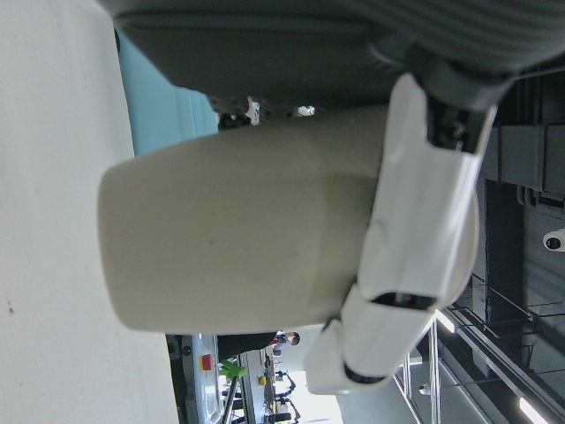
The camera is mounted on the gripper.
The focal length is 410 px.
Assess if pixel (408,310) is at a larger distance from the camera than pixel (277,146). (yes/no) no
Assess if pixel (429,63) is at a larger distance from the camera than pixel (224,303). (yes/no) no
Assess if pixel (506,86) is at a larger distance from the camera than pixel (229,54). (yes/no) no
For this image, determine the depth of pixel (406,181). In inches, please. roughly 3.7 in
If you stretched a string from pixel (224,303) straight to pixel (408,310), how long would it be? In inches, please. roughly 2.2 in
